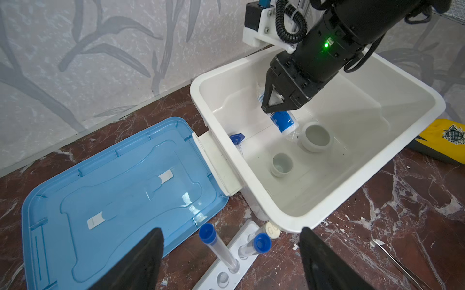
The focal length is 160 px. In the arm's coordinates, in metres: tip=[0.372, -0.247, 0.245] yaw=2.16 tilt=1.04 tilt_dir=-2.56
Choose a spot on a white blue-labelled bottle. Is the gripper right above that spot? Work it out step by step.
White blue-labelled bottle: pixel (282, 119)
Spot straight below the gripper: (228, 248)
Offset right in the image ≈ 0.092 m
Offset up in the image ≈ 0.175 m
Image right, in the arm's axes = (cos(yaw), sin(yaw)) = (cos(2.16), sin(2.16)) = (-0.556, 0.831)
Image up, in the arm's axes = (-sin(yaw), cos(yaw)) = (-0.831, -0.556)
Move = offset right * image right + offset up * image up = 0.092 * (-0.556, 0.831) + 0.175 * (-0.831, -0.556) = (-0.197, -0.021) m
New position = tip + move = (0.372, -0.247) + (-0.197, -0.021) = (0.175, -0.268) m
Length of the move = sqrt((-0.197)^2 + (-0.021)^2) = 0.198 m
Lined up (within 0.02 m)? 0.198 >= 0.02, so no
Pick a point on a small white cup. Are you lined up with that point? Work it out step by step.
Small white cup: pixel (281, 164)
Spot straight below the gripper: (228, 248)
Offset right in the image ≈ 0.110 m
Offset up in the image ≈ 0.141 m
Image right, in the arm's axes = (cos(yaw), sin(yaw)) = (cos(2.16), sin(2.16)) = (-0.556, 0.831)
Image up, in the arm's axes = (-sin(yaw), cos(yaw)) = (-0.831, -0.556)
Move = offset right * image right + offset up * image up = 0.110 * (-0.556, 0.831) + 0.141 * (-0.831, -0.556) = (-0.178, 0.013) m
New position = tip + move = (0.372, -0.247) + (-0.178, 0.013) = (0.194, -0.234) m
Length of the move = sqrt((-0.178)^2 + 0.013^2) = 0.178 m
Lined up (within 0.02 m)? 0.178 >= 0.02, so no
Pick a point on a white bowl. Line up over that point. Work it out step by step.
White bowl: pixel (315, 138)
Spot straight below the gripper: (228, 248)
Offset right in the image ≈ 0.201 m
Offset up in the image ≈ 0.205 m
Image right, in the arm's axes = (cos(yaw), sin(yaw)) = (cos(2.16), sin(2.16)) = (-0.556, 0.831)
Image up, in the arm's axes = (-sin(yaw), cos(yaw)) = (-0.831, -0.556)
Move = offset right * image right + offset up * image up = 0.201 * (-0.556, 0.831) + 0.205 * (-0.831, -0.556) = (-0.282, 0.053) m
New position = tip + move = (0.372, -0.247) + (-0.282, 0.053) = (0.090, -0.194) m
Length of the move = sqrt((-0.282)^2 + 0.053^2) = 0.287 m
Lined up already (within 0.02 m)? 0.287 >= 0.02, so no
